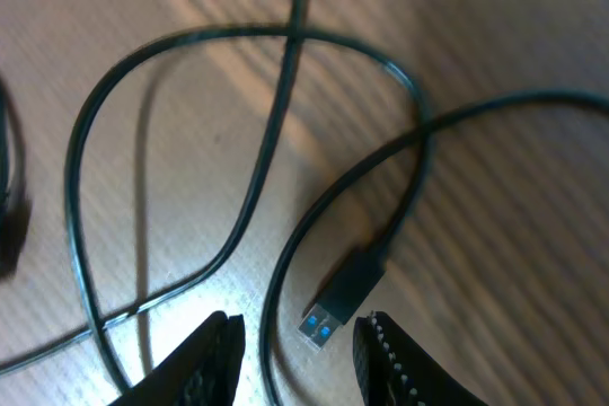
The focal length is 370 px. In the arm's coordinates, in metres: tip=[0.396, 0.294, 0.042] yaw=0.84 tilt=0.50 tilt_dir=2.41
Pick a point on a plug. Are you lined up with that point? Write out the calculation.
Plug: at (355, 277)
Spot straight below the gripper: (296, 293)
Gap right in the picture ≈ 0.023 m
Gap up in the picture ≈ 0.007 m
Picture right, in the arm's axes = (cos(yaw), sin(yaw)) = (cos(0.84), sin(0.84)) = (0.667, 0.745)
Picture up, in the arm's axes = (-sin(yaw), cos(yaw)) = (-0.745, 0.667)
Move = gap right * picture right + gap up * picture up = 0.023 * (0.667, 0.745) + 0.007 * (-0.745, 0.667) = (0.010, 0.022) m
Goal = tip + move = (0.396, 0.294) + (0.010, 0.022) = (0.406, 0.316) m
Length of the move = sqrt(0.010^2 + 0.022^2) = 0.024 m
Lined up (within 0.02 m)? 0.024 >= 0.02, so no
